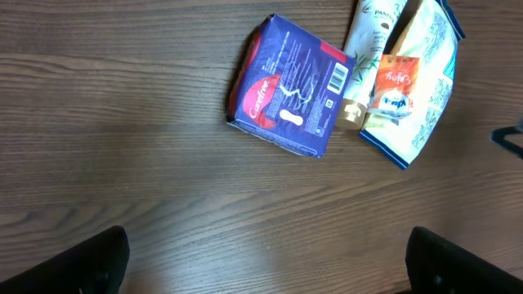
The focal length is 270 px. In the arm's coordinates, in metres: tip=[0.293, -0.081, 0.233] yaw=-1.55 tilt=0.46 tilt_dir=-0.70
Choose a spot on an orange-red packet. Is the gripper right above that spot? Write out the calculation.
Orange-red packet: pixel (393, 103)
Going straight down, the gripper lands at: (199, 153)
Error right in the image: about 0.224 m
Error up in the image: about 0.062 m
Image right, in the arm's axes = (cos(yaw), sin(yaw)) = (cos(-1.55), sin(-1.55)) = (0.021, -1.000)
Image up, in the arm's axes = (-sin(yaw), cos(yaw)) = (1.000, 0.021)
Move = error right * image right + error up * image up = 0.224 * (0.021, -1.000) + 0.062 * (1.000, 0.021) = (0.067, -0.223) m
Goal = tip + move = (0.293, -0.081) + (0.067, -0.223) = (0.360, -0.304) m
Distance to move = sqrt(0.067^2 + (-0.223)^2) = 0.233 m
Lined up (within 0.02 m)? 0.233 >= 0.02, so no
